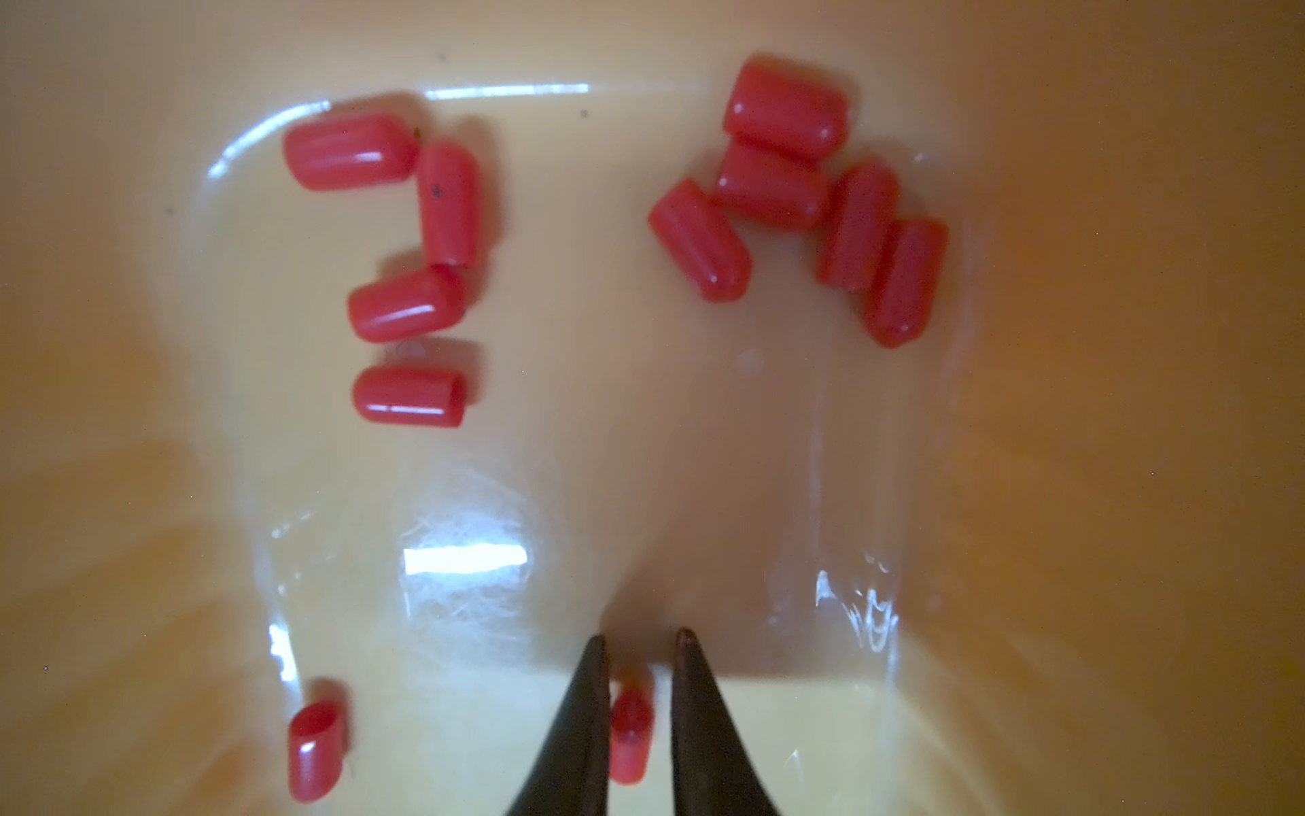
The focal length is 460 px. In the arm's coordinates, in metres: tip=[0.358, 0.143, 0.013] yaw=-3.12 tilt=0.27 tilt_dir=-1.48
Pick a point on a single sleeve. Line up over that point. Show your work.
Single sleeve: pixel (630, 734)
Spot straight below the gripper: (643, 653)
Offset right in the image ≈ -0.002 m
Offset up in the image ≈ -0.016 m
Image right, in the arm's axes = (cos(yaw), sin(yaw)) = (cos(-3.12), sin(-3.12)) = (-1.000, -0.022)
Image up, in the arm's axes = (-sin(yaw), cos(yaw)) = (0.022, -1.000)
Move = offset right · image right + offset up · image up = -0.002 · (-1.000, -0.022) + (-0.016) · (0.022, -1.000) = (0.002, 0.016) m
Target = tip + move = (0.358, 0.143) + (0.002, 0.016) = (0.360, 0.159) m
Distance to move = √(0.002² + 0.016²) = 0.016 m
Lined up before moving (within 0.02 m)? 0.016 < 0.02, so yes
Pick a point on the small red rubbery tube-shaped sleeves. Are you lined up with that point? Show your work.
Small red rubbery tube-shaped sleeves: pixel (776, 183)
Spot straight below the gripper: (643, 653)
Offset right in the image ≈ 0.020 m
Offset up in the image ≈ 0.085 m
Image right, in the arm's axes = (cos(yaw), sin(yaw)) = (cos(-3.12), sin(-3.12)) = (-1.000, -0.022)
Image up, in the arm's axes = (-sin(yaw), cos(yaw)) = (0.022, -1.000)
Move = offset right · image right + offset up · image up = 0.020 · (-1.000, -0.022) + 0.085 · (0.022, -1.000) = (-0.018, -0.085) m
Target = tip + move = (0.358, 0.143) + (-0.018, -0.085) = (0.340, 0.058) m
Distance to move = √((-0.018)² + (-0.085)²) = 0.087 m
Lined up (within 0.02 m)? 0.087 ≥ 0.02, so no
